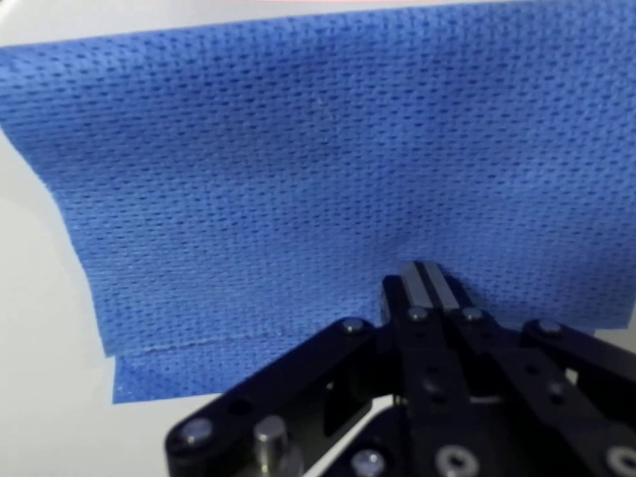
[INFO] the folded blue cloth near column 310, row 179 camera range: 157 mm
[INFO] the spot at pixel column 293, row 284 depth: 177 mm
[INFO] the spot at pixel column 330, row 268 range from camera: 174 mm
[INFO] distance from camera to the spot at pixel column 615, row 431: 80 mm
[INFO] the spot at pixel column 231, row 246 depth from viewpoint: 168 mm
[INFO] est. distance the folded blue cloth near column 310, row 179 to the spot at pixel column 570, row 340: 88 mm
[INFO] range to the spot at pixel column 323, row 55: 138 mm
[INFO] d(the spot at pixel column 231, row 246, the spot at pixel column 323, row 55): 70 mm
